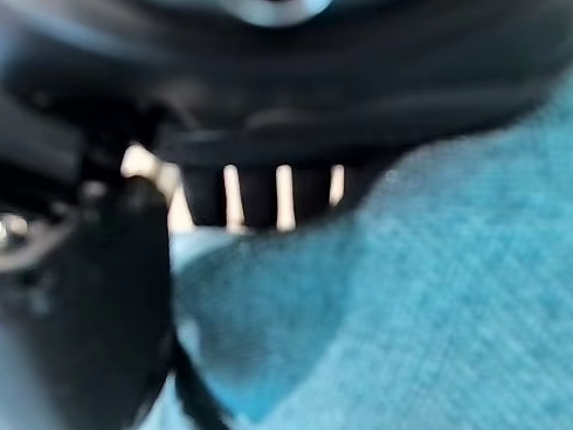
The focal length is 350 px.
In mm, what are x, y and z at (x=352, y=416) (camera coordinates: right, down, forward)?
(14, 43, 73)

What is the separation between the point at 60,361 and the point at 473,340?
74mm

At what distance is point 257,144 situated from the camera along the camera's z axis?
0.229 ft

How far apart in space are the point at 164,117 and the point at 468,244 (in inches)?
2.32

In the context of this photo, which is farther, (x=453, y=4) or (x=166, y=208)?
(x=166, y=208)

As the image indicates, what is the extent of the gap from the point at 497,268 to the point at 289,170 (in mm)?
51

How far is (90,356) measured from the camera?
63 mm

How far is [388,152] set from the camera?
2.80 inches

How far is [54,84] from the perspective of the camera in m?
0.055

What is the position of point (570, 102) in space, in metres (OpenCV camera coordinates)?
(0.050, -0.020, 0.060)

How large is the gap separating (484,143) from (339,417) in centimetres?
6.3

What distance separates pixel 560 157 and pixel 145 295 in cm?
7.9

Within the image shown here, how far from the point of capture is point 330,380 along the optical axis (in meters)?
0.073

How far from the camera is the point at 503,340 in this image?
6.2 cm

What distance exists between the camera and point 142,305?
69mm

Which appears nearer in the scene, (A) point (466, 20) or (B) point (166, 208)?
(A) point (466, 20)

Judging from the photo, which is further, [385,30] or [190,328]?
[190,328]

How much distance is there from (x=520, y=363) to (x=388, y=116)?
0.051 m

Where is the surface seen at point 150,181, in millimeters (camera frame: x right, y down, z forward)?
(-24, -6, 65)

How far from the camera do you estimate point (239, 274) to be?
7.5cm

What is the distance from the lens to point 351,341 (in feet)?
0.233
